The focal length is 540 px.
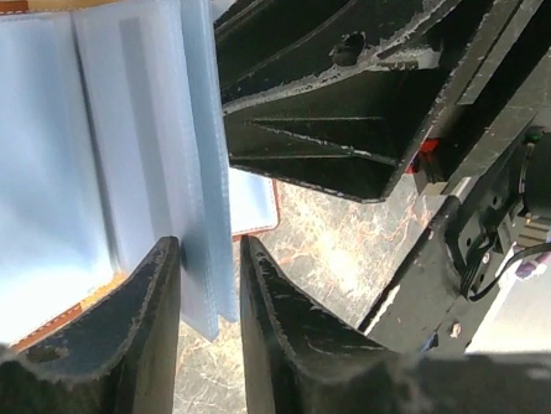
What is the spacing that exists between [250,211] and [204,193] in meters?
0.097

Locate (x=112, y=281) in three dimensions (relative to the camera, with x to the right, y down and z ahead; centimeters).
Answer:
(-5.6, 2.5, 17.8)

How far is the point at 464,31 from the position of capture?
0.382 feet

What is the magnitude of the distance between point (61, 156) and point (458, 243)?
11.26 inches

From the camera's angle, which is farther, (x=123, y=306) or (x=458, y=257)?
(x=458, y=257)

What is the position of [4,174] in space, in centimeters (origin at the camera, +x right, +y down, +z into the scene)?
(-7.6, -0.9, 14.1)

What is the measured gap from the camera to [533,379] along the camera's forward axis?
3.5 cm

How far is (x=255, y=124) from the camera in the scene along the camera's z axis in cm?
16.2

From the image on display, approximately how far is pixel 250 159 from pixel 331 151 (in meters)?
0.026

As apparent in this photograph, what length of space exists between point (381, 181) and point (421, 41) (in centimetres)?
5.9

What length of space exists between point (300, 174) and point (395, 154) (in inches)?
1.29

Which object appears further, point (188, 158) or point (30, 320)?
point (30, 320)

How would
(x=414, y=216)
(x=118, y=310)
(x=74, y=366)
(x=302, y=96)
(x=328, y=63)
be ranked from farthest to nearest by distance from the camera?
1. (x=414, y=216)
2. (x=302, y=96)
3. (x=328, y=63)
4. (x=118, y=310)
5. (x=74, y=366)

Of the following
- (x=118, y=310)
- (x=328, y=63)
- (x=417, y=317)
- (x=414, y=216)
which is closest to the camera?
(x=118, y=310)

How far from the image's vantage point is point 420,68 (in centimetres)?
13.9

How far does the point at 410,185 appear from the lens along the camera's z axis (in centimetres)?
33.3

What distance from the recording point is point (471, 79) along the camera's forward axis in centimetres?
12.6

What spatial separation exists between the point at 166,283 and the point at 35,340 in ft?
0.238

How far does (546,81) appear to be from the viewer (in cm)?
12.8

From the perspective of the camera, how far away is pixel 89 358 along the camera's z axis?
6.9cm

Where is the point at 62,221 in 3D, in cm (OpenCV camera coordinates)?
(-6.6, 0.4, 16.0)

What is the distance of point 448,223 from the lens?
0.373 metres

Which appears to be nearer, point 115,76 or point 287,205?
point 115,76
